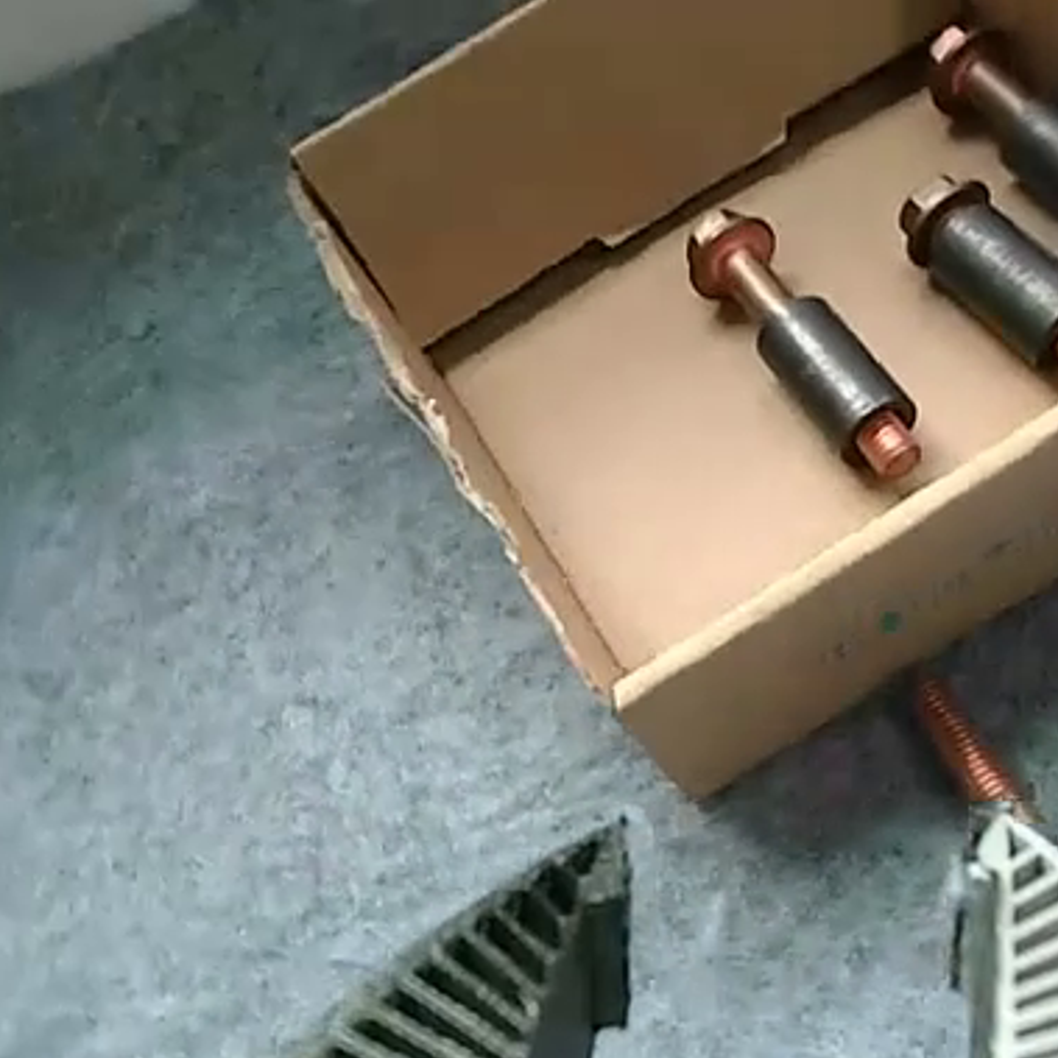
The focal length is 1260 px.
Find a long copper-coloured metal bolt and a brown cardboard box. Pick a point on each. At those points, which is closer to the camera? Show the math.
Long copper-coloured metal bolt: pixel (808, 347), depth: about 25.3 cm
Brown cardboard box: pixel (498, 213), depth: about 28.1 cm
Compare the depths: 25.3 < 28.1
Closer to the camera: long copper-coloured metal bolt
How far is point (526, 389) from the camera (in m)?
0.288
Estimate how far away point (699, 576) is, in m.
0.257
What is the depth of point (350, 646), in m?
0.275
